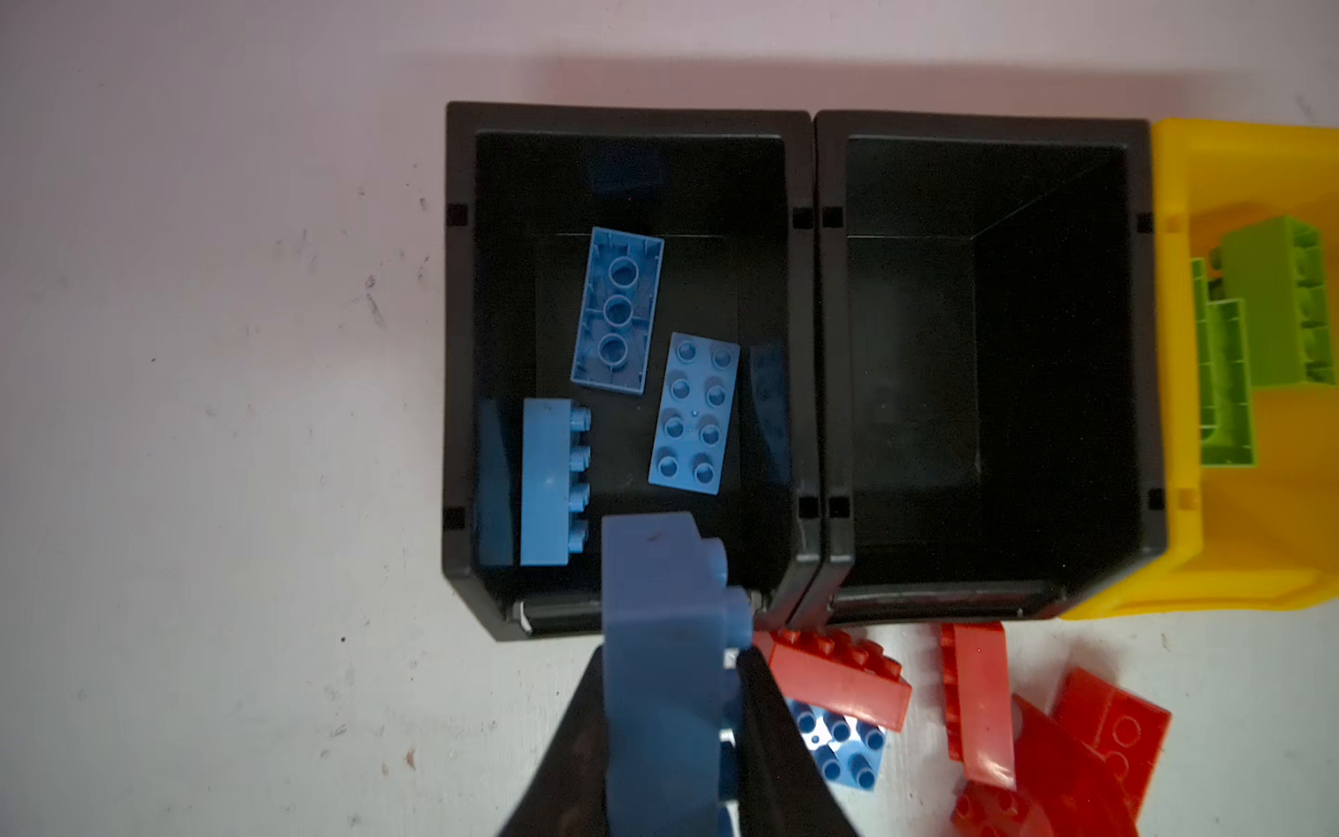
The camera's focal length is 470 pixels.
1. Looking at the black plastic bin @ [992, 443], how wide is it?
Around 0.120 m.
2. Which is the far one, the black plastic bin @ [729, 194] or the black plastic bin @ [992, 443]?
The black plastic bin @ [992, 443].
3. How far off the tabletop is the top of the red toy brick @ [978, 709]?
Around 0.032 m.
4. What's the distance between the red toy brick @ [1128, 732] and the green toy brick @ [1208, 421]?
Around 0.140 m.
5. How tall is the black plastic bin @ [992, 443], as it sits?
Around 0.079 m.
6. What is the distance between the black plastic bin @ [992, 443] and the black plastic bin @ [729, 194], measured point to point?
Around 0.169 m.
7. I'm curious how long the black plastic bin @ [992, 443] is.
Around 0.183 m.
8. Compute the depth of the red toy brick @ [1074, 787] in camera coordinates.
Around 0.200 m.
